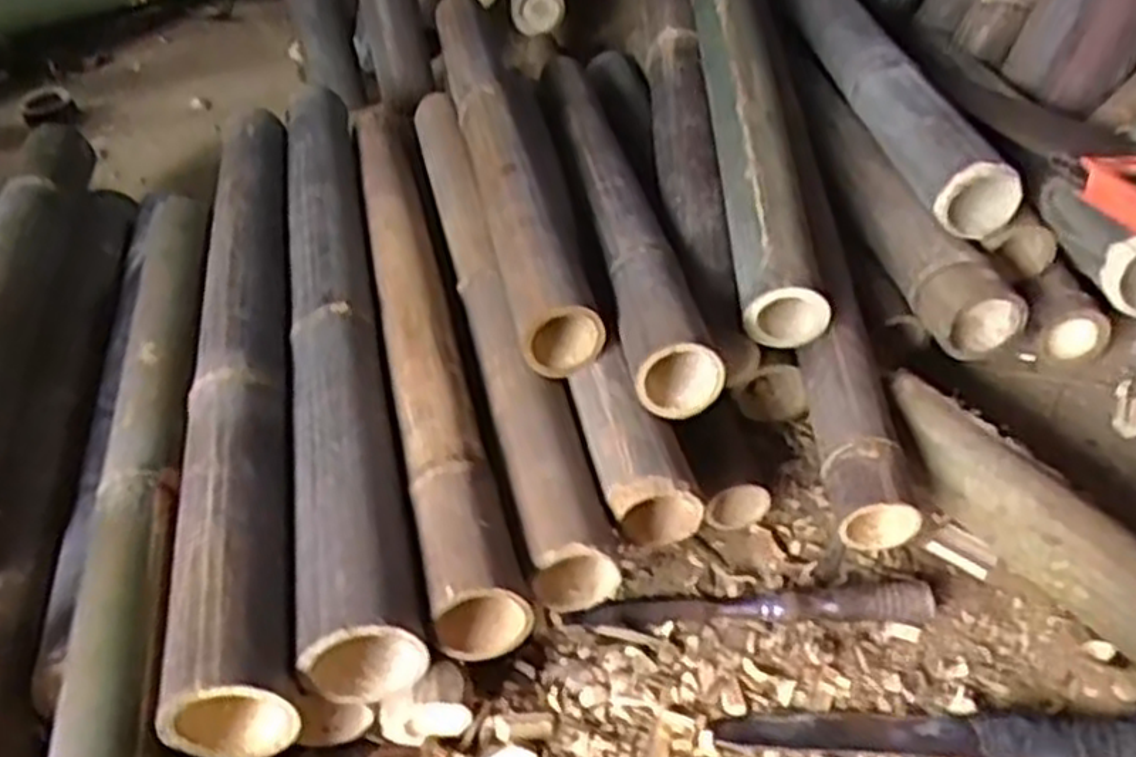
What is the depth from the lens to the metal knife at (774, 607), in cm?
66.4
